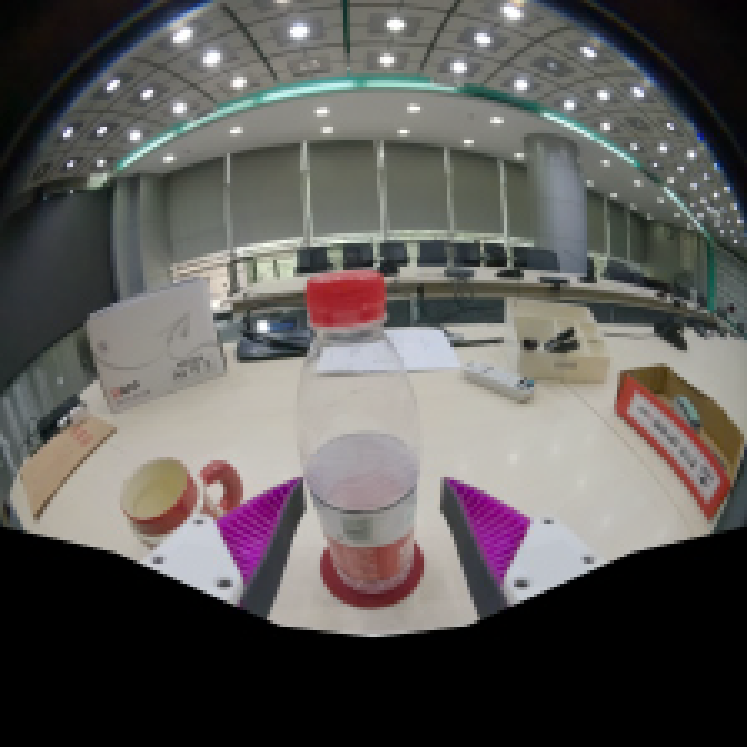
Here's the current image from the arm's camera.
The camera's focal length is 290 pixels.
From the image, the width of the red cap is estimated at 2.0 cm.
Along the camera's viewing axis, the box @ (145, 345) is 45.1 cm out.
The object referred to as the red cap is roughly 2.9 cm long.
